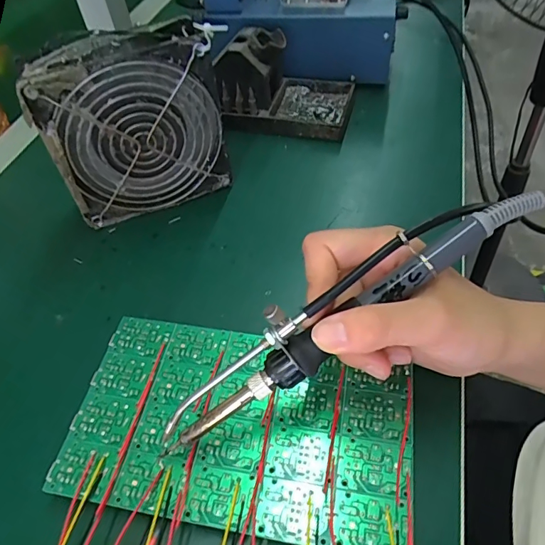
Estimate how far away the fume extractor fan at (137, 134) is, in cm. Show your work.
Edges: (24, 118), (221, 118)
Physical size ≈ 14.3 cm
Size in pixels = 221 − 24 = 197 px
Focal length ≈ 460 px
Depth = focal length × physical size ÷ size in pixels = 460 × 14.3 ÷ 197 = 33.4 cm
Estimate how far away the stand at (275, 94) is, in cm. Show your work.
Edges: (216, 84), (354, 84)
Physical size ≈ 12.6 cm
Size in pixels = 354 − 216 = 138 px
Depth = focal length × physical size ÷ size in pixels = 460 × 12.6 ÷ 138 = 42.0 cm
